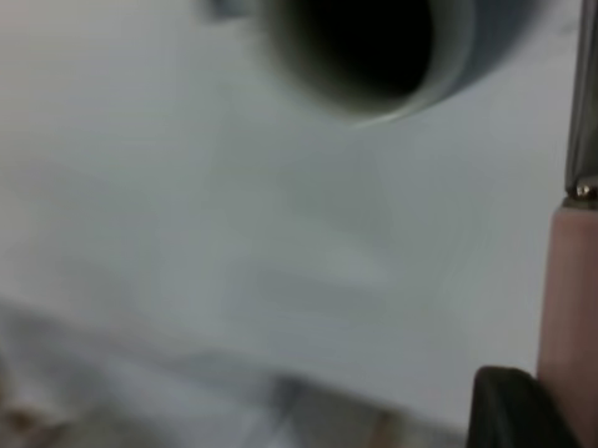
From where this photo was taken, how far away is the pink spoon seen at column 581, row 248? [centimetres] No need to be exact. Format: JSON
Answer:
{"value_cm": 12}
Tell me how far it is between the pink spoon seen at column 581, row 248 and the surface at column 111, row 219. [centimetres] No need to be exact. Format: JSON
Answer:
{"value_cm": 45}
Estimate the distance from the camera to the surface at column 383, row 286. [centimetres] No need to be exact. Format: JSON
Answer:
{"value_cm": 43}
